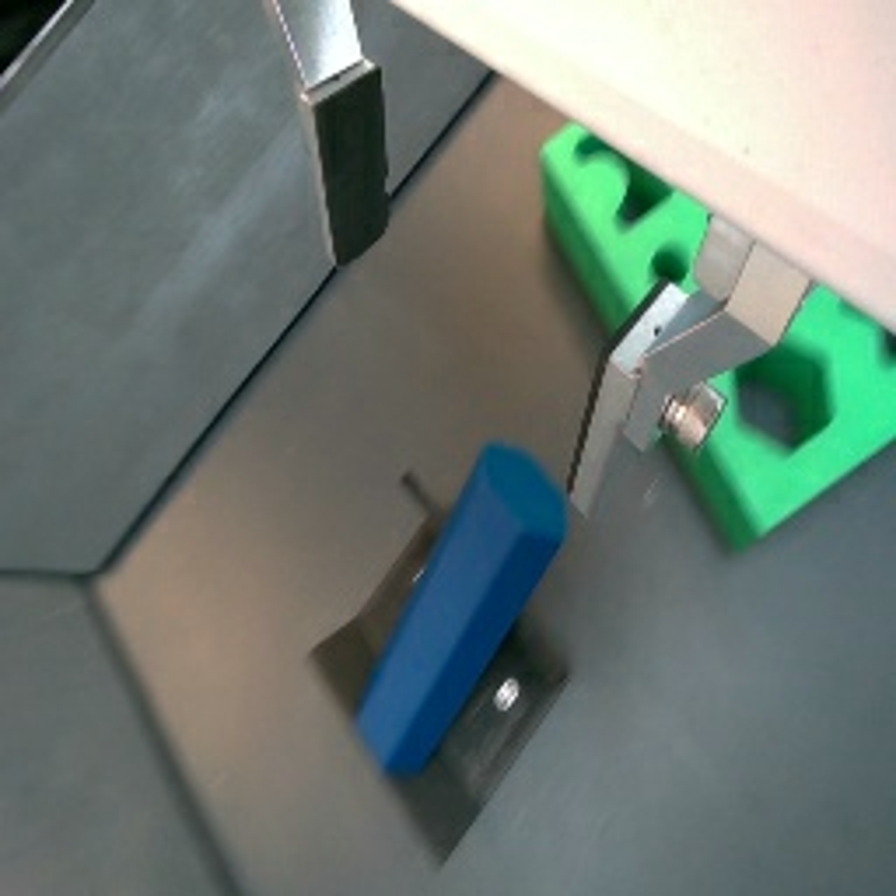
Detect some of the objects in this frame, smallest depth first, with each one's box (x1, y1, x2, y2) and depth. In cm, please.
- blue hexagonal prism: [357, 444, 567, 774]; 23.4 cm
- dark metal plate: [312, 522, 567, 861]; 33.4 cm
- green shape sorter block: [542, 126, 896, 546]; 34.2 cm

